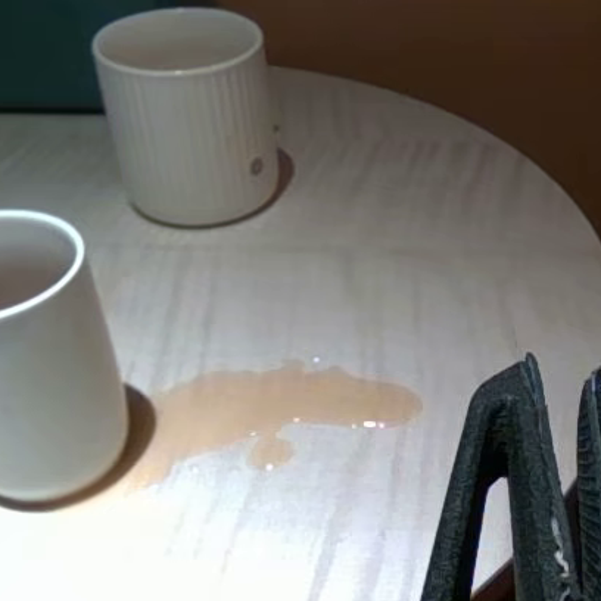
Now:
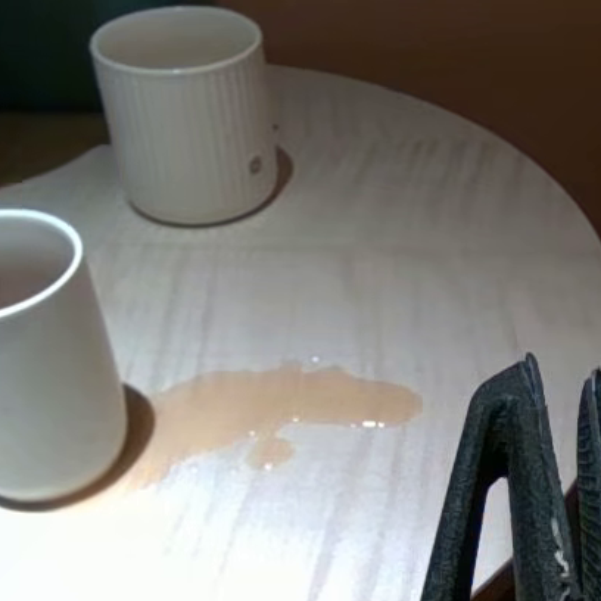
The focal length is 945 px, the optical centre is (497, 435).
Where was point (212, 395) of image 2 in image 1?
[214, 395]
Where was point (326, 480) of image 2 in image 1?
[327, 481]
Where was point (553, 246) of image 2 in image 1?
[553, 247]
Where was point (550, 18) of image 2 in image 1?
[550, 19]
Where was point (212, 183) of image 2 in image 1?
[214, 184]
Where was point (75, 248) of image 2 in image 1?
[77, 249]
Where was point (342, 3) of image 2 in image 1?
[343, 5]
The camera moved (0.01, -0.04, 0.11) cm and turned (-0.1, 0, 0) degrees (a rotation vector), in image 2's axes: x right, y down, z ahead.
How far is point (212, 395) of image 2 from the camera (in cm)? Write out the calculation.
Same point in image 1: (214, 395)
Lens distortion: small
Corrected for the turn = (214, 395) rotated by (0.1, 0, 0) degrees = (214, 393)
Disparity in x = 214 - 212 = 2 px, too small to triangulate
Estimated depth ≈ 44.4 cm
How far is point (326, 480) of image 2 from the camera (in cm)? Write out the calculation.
Same point in image 1: (327, 481)
Lens distortion: small
Corrected for the turn = (327, 481) rotated by (0.1, 0, 0) degrees = (327, 479)
Disparity in x = 327 - 326 = 1 px, too small to triangulate
Estimated depth ≈ 40.5 cm
